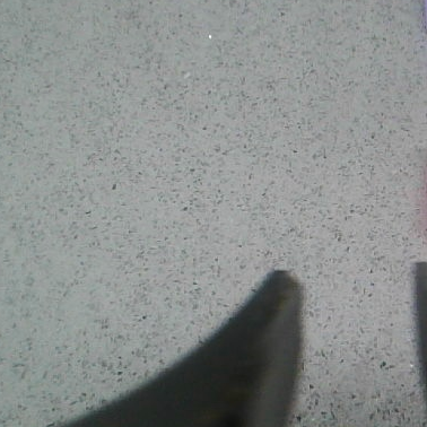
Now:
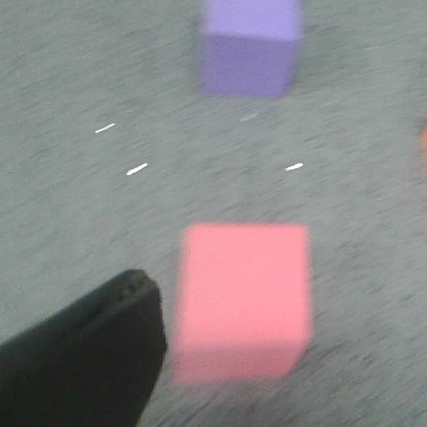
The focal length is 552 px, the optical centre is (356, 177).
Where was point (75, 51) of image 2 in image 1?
[325, 0]
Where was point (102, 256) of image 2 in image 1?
[360, 151]
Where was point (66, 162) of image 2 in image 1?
[326, 81]
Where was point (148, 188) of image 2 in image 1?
[392, 102]
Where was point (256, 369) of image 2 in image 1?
out of view
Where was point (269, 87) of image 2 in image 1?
out of view
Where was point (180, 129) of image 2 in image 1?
[413, 59]
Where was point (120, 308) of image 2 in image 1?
on the gripper
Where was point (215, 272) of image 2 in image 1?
out of view
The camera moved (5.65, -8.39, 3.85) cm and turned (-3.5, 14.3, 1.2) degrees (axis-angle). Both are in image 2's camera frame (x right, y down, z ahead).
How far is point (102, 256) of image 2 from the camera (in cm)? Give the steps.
Same point in image 1: (360, 151)
Lens distortion: small
With the camera's turn undone = (360, 151) rotated by (3.5, -14.3, -1.2) degrees = (218, 117)
Shift in y = 117 - 256 = -139 px
Pixels from centre = 117 - 177 = -60 px
Depth = (focal length · move down - pixels from centre · move ahead) / shift = (552 · (-8.39) - (-60) · 3.85) / (-139) = (-4631.28 - (-231)) / (-139) = -4400.28 / (-139) = 31.7 cm
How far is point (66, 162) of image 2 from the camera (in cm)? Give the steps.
Same point in image 1: (326, 81)
Lens distortion: small
With the camera's turn undone = (326, 81) rotated by (3.5, -14.3, -1.2) degrees = (179, 42)
Shift in y = 42 - 162 = -120 px
Pixels from centre = 42 - 177 = -135 px
Depth = (focal length · move down - pixels from centre · move ahead) / shift = (552 · (-8.39) - (-135) · 3.85) / (-120) = (-4631.28 - (-519.75)) / (-120) = -4111.53 / (-120) = 34.3 cm
